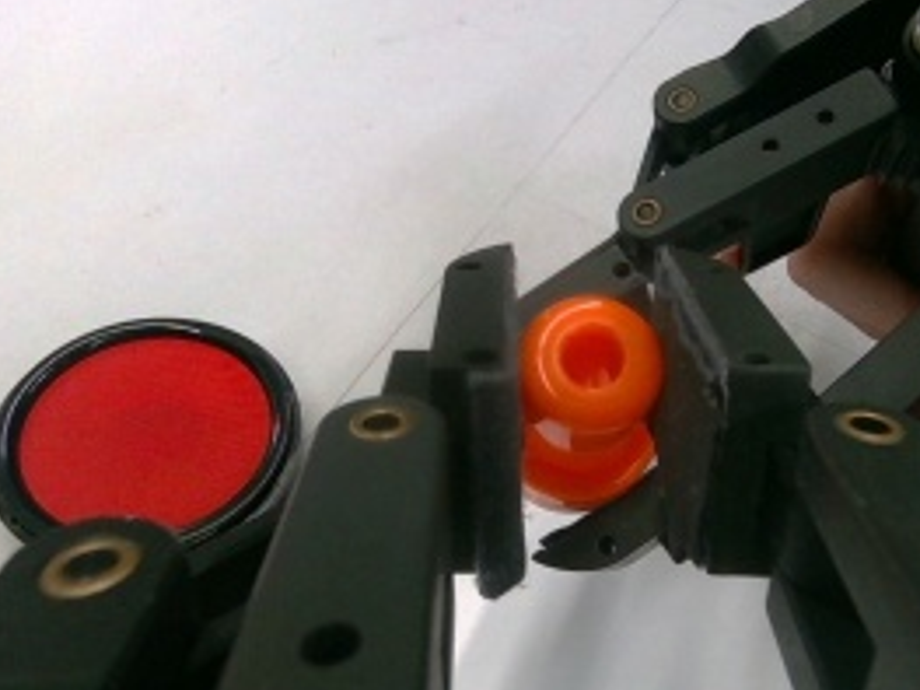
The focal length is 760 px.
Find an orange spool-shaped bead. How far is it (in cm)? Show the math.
Position in the image: (589, 345)
Edge pixels: (592, 295), (592, 506)
Size in pixels = 506 - 295 = 211 px
Actual size: about 3.0 cm
Distance = focal length * actual size / size in pixels = 760 * 3.0 / 211 = 10.8 cm
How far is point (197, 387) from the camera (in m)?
0.186
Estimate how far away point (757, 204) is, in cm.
13.2
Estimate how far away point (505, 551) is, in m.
0.086
